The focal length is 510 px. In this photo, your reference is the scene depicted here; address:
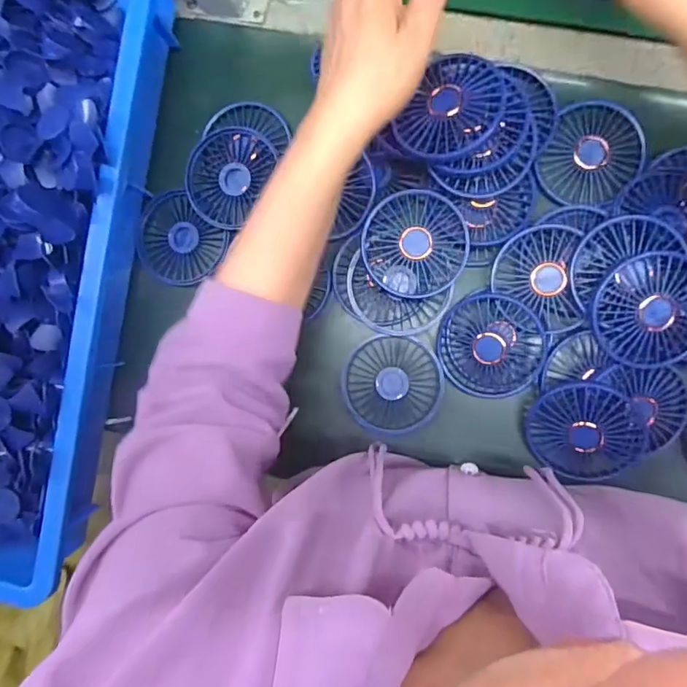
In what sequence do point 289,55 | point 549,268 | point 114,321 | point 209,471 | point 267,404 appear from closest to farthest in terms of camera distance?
1. point 209,471
2. point 267,404
3. point 549,268
4. point 114,321
5. point 289,55

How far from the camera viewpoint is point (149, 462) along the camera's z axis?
1.024 feet

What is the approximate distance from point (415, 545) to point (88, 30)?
1.541ft

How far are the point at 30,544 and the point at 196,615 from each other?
0.938 ft

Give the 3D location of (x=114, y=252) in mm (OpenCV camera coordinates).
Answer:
(-192, -76, 429)

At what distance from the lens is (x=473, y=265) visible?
443 millimetres

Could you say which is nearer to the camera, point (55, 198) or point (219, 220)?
point (55, 198)

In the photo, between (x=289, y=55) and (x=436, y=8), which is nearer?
(x=436, y=8)

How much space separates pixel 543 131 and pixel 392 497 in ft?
1.043

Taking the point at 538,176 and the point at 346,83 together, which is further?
the point at 538,176

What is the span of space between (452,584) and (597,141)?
14.66 inches

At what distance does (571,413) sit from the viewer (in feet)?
1.358

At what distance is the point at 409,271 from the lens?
1.424ft

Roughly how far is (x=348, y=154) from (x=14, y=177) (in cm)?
27.2

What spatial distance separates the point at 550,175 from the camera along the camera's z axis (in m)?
0.428

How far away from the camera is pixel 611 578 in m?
0.253

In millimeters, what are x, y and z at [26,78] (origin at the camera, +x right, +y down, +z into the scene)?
(-250, -209, 404)

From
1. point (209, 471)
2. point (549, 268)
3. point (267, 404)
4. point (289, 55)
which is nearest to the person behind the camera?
point (209, 471)

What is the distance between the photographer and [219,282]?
1.154 ft

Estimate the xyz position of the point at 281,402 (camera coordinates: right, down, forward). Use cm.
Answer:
(-4.8, 4.5, 39.1)

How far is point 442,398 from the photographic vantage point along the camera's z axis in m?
0.450

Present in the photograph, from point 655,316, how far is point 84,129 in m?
0.447

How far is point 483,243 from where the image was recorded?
429mm
